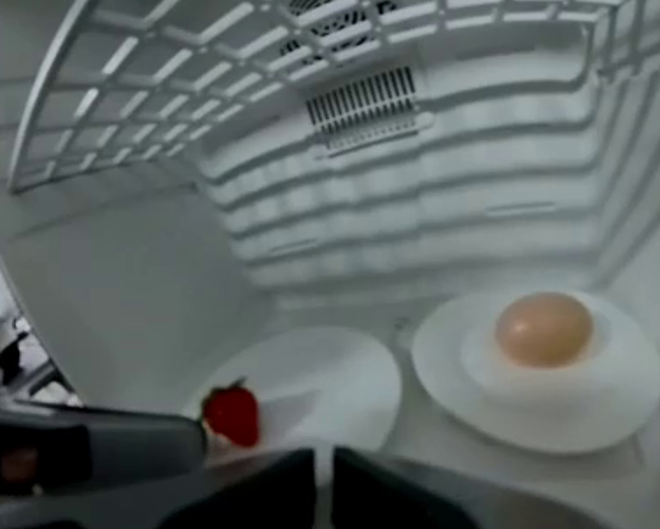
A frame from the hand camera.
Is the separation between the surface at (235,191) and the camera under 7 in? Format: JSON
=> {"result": false}
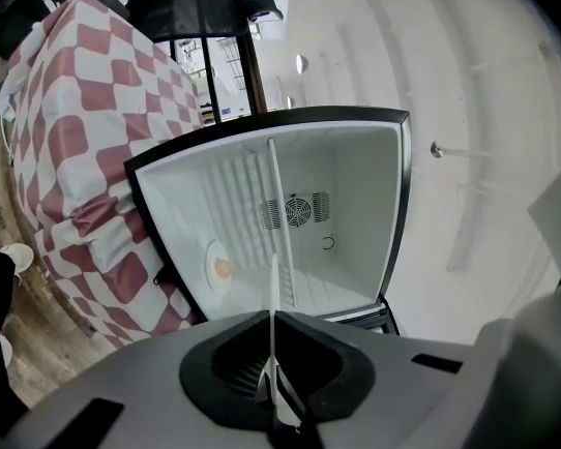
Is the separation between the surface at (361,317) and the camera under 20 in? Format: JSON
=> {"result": true}
